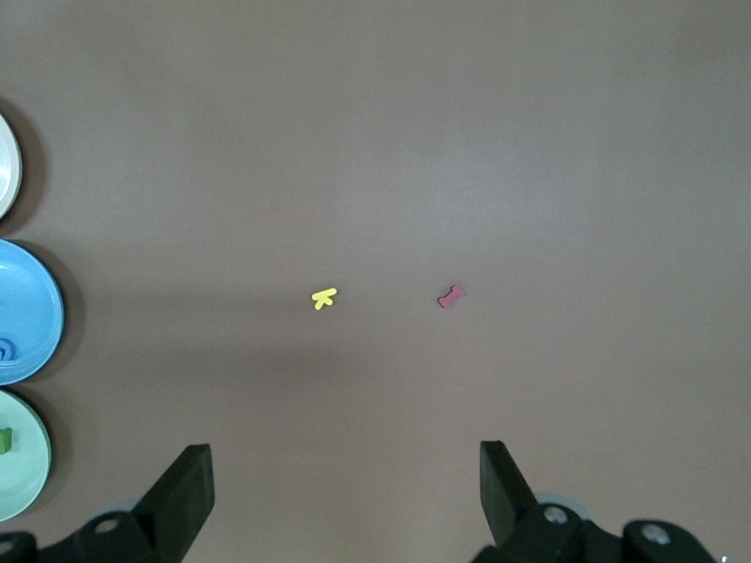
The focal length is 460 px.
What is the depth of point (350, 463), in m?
0.632
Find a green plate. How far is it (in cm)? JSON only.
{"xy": [27, 462], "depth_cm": 63.1}
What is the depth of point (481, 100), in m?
0.580
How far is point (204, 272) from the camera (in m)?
0.607
